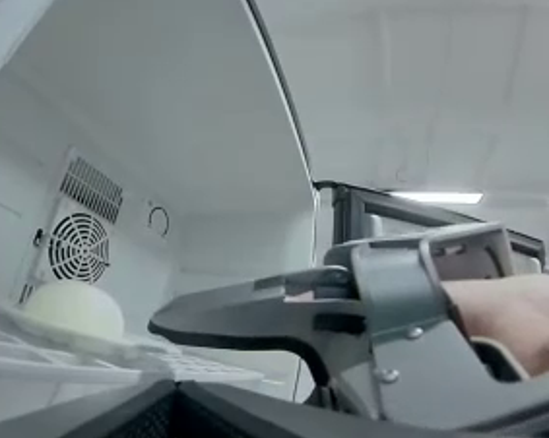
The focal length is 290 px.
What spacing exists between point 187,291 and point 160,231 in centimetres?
9.8

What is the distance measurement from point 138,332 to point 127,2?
0.374 meters

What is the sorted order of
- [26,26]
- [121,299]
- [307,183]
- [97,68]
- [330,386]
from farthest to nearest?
[307,183]
[121,299]
[97,68]
[330,386]
[26,26]

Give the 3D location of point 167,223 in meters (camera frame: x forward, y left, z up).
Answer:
(0.423, 0.158, -0.006)

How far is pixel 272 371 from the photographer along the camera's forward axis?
33.5 centimetres

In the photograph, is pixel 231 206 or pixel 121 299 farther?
pixel 231 206

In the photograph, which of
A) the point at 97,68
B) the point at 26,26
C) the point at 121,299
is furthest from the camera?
the point at 121,299

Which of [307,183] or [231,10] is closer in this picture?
[231,10]

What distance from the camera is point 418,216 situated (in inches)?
17.10

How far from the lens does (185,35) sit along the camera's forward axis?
19.5 cm

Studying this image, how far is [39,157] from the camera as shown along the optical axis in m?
0.219

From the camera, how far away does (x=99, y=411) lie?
64 mm

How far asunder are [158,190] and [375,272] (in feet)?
1.163

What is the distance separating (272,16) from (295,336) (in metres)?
2.959

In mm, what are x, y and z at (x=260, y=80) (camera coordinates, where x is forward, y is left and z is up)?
(242, 7, 116)

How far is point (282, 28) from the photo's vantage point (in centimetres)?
255.5

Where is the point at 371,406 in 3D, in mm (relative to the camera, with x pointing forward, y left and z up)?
(74, -29, -49)

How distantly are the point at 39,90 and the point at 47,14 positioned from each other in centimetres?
9.6

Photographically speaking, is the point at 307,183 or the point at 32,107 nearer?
the point at 32,107

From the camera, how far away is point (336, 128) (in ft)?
11.955

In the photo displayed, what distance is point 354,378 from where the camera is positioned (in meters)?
0.085

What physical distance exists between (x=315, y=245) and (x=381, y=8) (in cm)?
287.3

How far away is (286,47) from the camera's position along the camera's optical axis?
2729 mm
